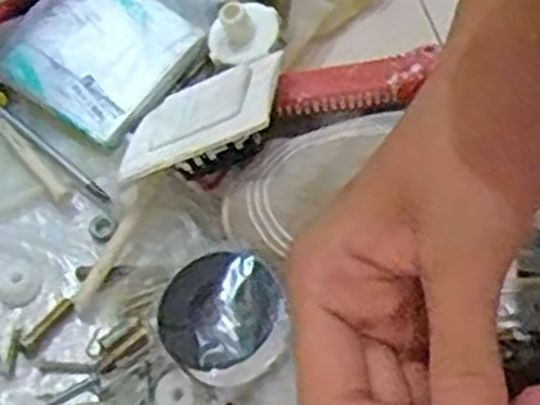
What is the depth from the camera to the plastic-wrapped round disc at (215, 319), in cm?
38.9
